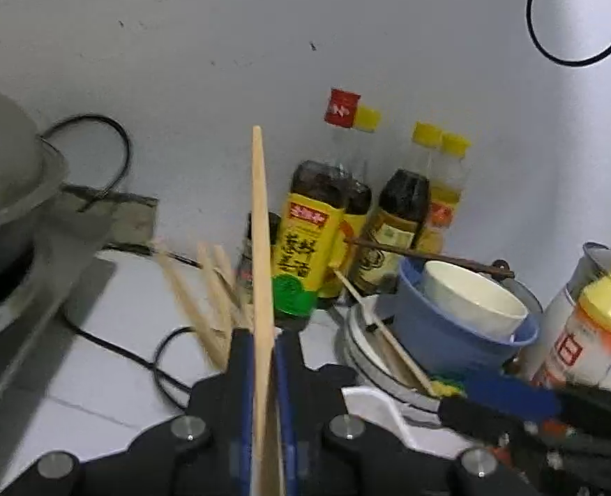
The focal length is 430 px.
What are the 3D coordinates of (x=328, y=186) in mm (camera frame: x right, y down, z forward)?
(23, -59, 414)

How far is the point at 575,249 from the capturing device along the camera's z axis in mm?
644

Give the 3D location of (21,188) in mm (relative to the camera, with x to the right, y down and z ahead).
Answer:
(-195, -41, 247)

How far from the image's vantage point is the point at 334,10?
1.468 ft

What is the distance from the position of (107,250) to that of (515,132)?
22.94 inches

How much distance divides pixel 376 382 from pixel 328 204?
17.6cm

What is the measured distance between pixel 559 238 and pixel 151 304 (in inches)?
24.74

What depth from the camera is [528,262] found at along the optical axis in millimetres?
640

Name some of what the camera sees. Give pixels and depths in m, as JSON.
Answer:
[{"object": "white perforated holder", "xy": [376, 405], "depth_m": 0.246}]

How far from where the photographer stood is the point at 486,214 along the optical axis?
592 millimetres

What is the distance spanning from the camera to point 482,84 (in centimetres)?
50.5

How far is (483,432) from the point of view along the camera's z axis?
179mm

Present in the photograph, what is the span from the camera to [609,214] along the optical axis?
62.4 centimetres

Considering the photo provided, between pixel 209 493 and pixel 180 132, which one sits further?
pixel 180 132

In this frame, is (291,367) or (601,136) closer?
(291,367)

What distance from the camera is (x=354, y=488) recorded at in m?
0.070

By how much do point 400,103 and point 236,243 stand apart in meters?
0.280
